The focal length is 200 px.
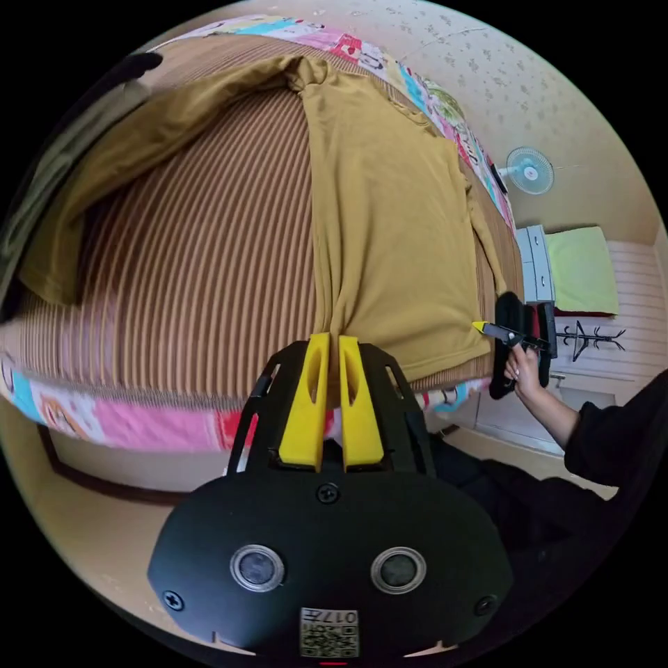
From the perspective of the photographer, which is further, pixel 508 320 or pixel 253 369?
pixel 508 320

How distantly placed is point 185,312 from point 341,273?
5.67 inches

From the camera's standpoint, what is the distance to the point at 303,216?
0.569ft

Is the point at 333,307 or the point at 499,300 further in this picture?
the point at 499,300

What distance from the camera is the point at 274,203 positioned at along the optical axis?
0.522 feet

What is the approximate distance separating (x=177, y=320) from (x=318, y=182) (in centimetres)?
19.4

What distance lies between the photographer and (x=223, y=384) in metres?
0.15

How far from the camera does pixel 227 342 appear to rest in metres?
0.15

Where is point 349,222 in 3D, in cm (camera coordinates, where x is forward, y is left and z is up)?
(18.8, -1.2, 12.6)

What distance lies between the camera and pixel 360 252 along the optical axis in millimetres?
189

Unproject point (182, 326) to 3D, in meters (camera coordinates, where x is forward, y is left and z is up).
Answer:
(0.129, 0.126, 0.011)

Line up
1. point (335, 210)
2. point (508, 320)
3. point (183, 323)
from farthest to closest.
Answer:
point (508, 320) → point (335, 210) → point (183, 323)

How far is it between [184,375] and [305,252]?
0.16 m

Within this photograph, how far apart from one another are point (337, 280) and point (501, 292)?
24.16 inches

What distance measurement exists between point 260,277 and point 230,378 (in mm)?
91

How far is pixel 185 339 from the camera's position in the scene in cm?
13.0

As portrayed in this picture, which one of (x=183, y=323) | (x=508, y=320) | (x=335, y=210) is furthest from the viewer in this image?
(x=508, y=320)

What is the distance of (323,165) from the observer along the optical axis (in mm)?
171

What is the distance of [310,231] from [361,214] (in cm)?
6.2

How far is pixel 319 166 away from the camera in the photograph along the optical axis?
17.0 centimetres

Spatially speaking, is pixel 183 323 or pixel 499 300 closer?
pixel 183 323

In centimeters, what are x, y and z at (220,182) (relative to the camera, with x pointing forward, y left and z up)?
(13.0, 11.3, 15.1)

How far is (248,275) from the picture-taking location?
6.10 inches
